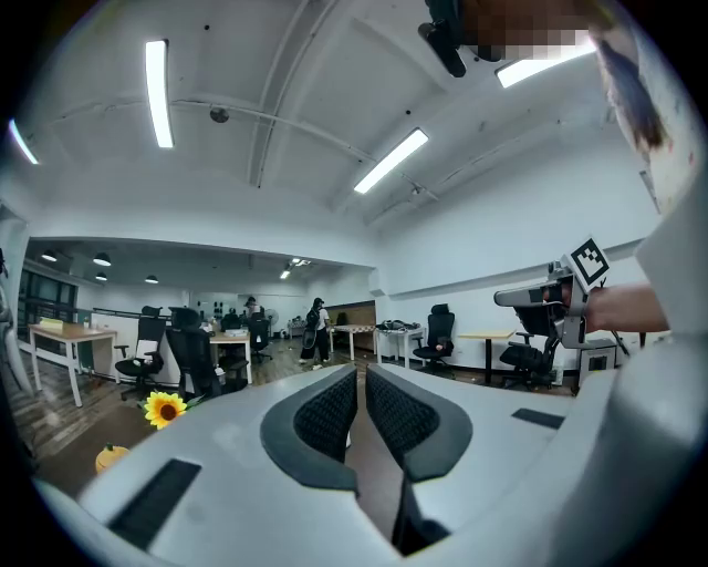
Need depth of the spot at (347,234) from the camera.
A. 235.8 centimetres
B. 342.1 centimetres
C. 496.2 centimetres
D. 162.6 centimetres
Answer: B
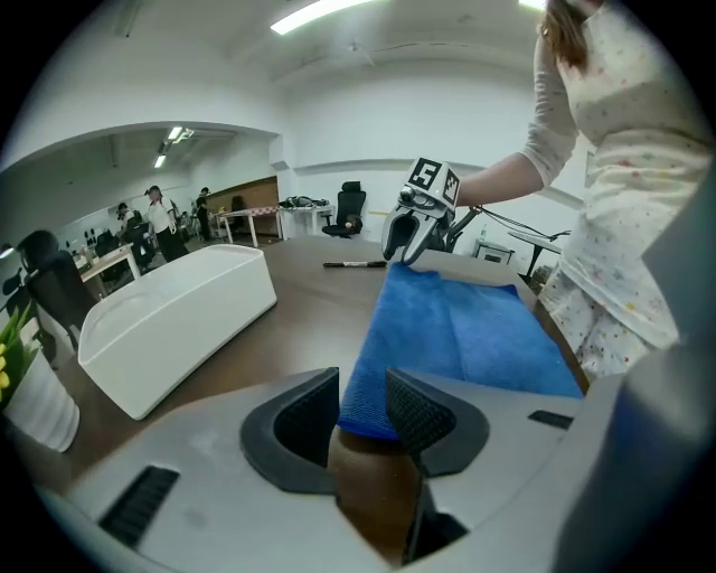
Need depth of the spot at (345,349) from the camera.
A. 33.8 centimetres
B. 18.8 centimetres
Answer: B
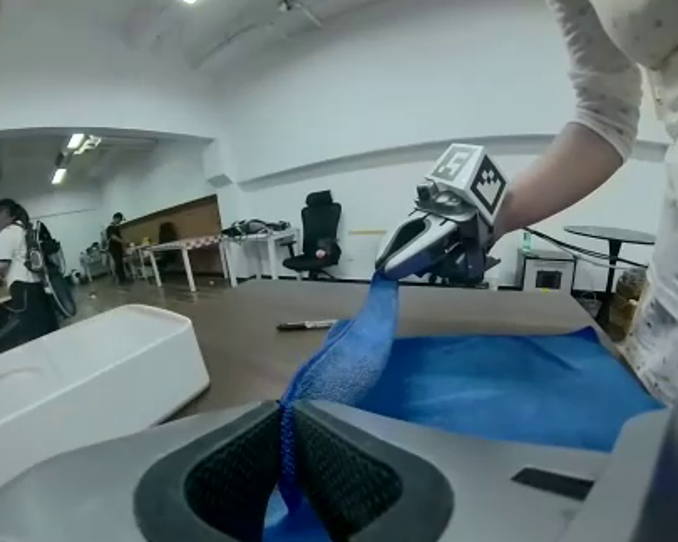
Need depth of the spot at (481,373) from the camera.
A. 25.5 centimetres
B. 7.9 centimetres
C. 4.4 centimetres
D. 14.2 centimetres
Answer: A
